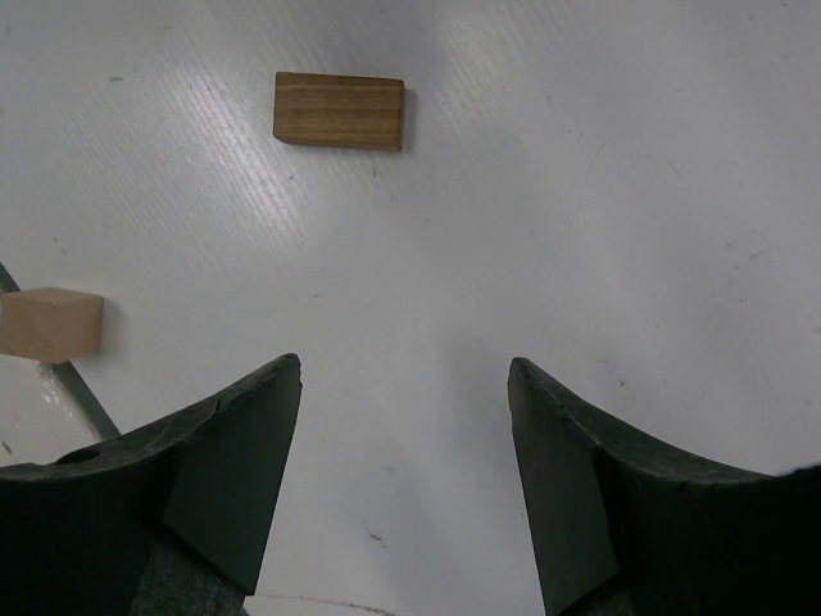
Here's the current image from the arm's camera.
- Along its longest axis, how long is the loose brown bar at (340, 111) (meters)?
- ~0.060 meters
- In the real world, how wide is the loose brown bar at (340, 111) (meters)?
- ~0.031 meters
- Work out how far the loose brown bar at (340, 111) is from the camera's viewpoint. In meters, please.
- ~0.231 meters
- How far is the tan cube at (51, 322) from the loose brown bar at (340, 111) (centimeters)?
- ~17.1 centimeters
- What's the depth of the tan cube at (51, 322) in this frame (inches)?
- ~9.4 inches
